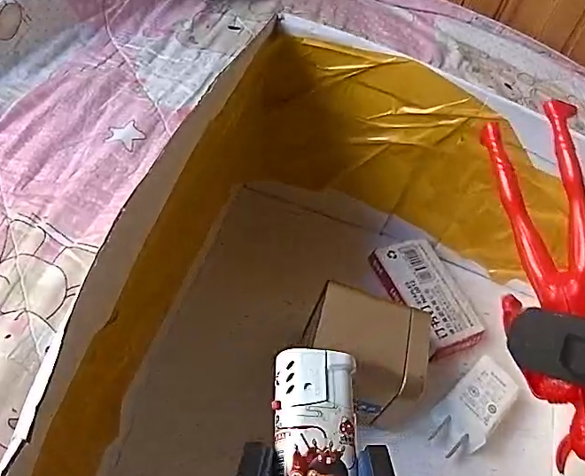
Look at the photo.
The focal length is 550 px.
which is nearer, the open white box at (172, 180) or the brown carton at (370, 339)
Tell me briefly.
The open white box, by the look of it.
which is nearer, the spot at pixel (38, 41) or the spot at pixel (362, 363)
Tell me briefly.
The spot at pixel (362, 363), by the look of it.
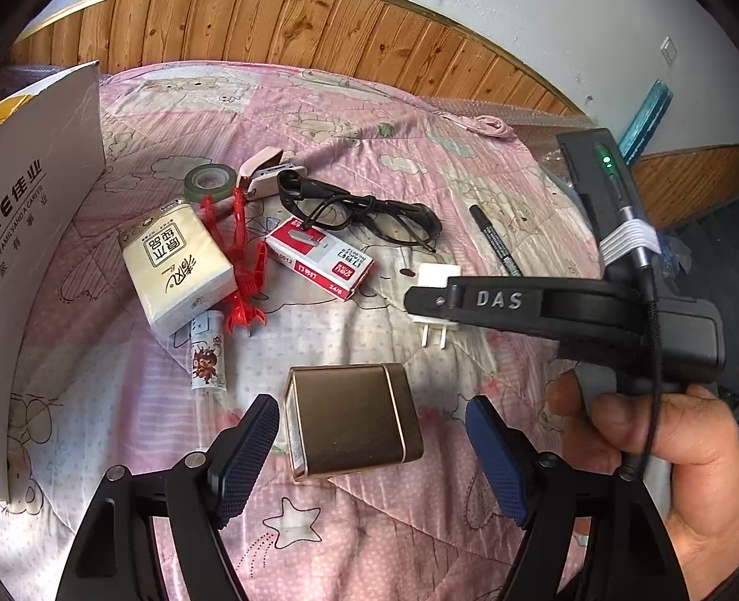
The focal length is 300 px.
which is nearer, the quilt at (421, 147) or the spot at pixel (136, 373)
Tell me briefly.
The spot at pixel (136, 373), by the look of it.
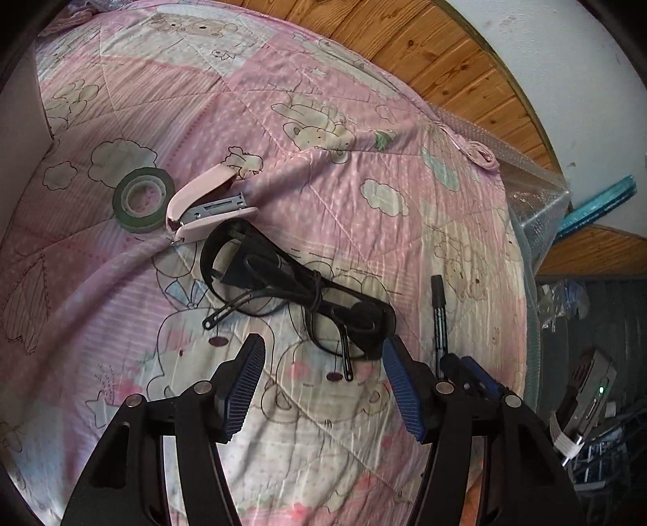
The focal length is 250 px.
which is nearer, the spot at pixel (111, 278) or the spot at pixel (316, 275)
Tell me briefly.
The spot at pixel (111, 278), by the look of it.
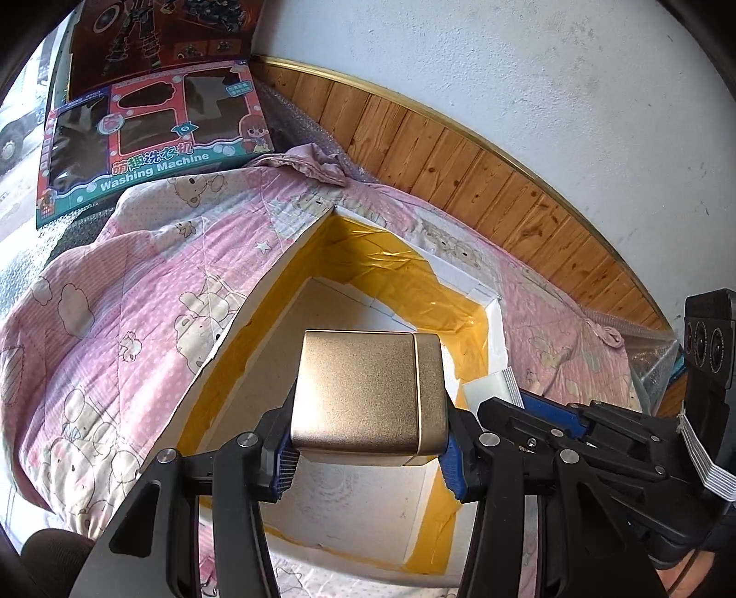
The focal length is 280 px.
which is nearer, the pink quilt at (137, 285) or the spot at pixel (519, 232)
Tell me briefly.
The pink quilt at (137, 285), by the look of it.
